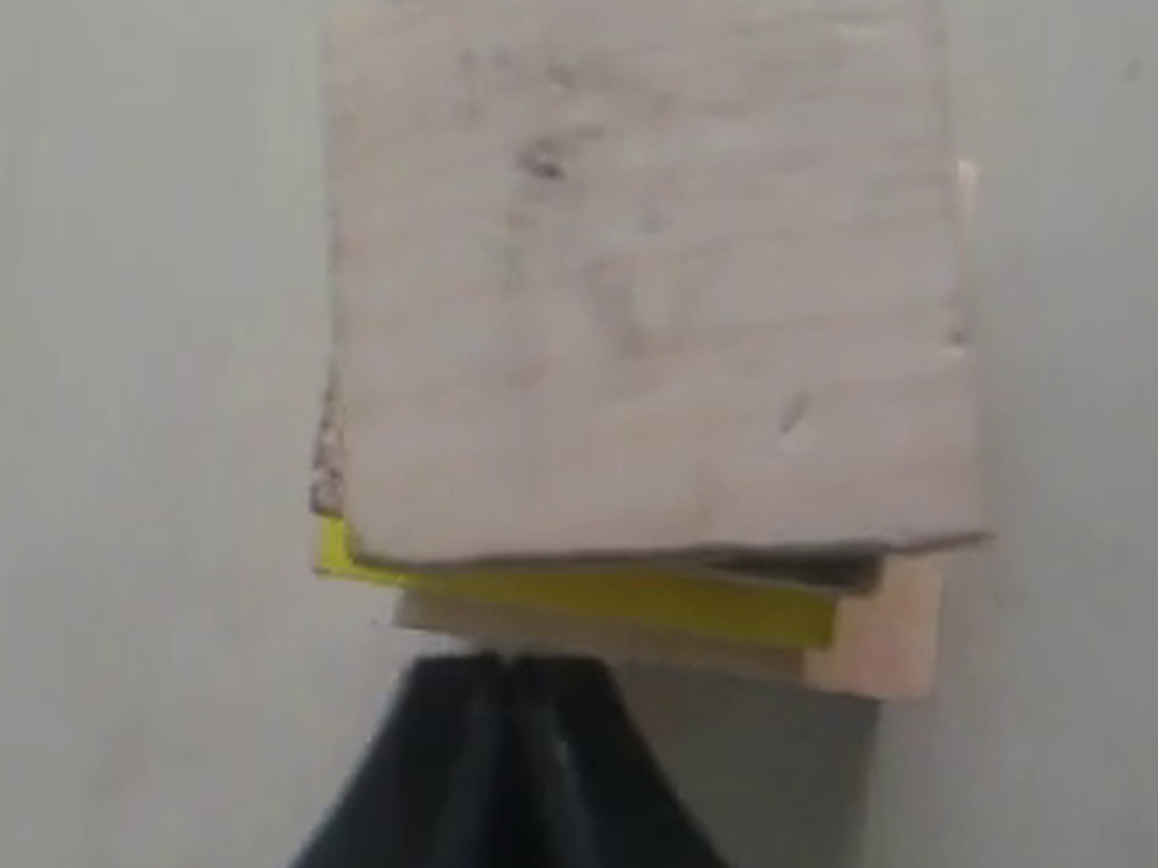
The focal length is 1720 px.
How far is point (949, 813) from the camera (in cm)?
32.0
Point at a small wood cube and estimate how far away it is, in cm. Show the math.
Position in the image: (645, 239)
Endpoints: (333, 281), (955, 241)
Size in pixels = sqrt((955 - 333)^2 + (281 - 241)^2) = 623 px
Physical size ≈ 4.0 cm
Depth = focal length * physical size / size in pixels = 1720 * 4.0 / 623 = 11.0 cm
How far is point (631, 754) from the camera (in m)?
0.099
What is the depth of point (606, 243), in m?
0.110
